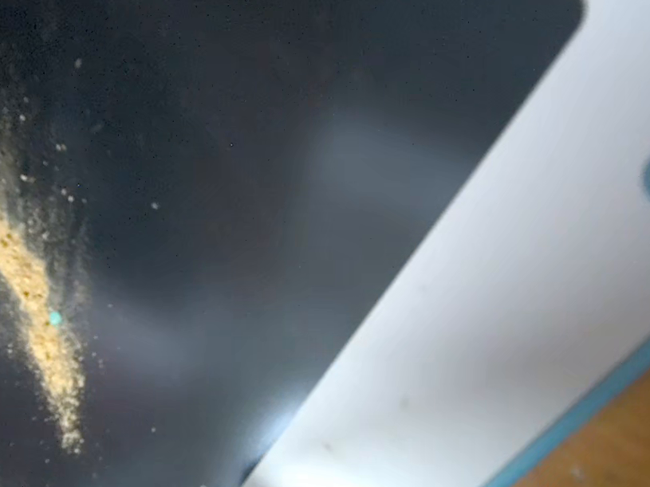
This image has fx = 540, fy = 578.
**Question:** The surface at 476,65: more than 10cm from the lens or not?
**Answer:** Nope.

**Question:** Calculate the distance from the surface at 476,65 to the surface at 53,378. [centimetres]
**Answer:** 11.3cm.

**Question:** Estimate how far the surface at 298,345 lies from the surface at 424,131 in the physical scene. [centimetres]
**Answer:** 3.7cm.

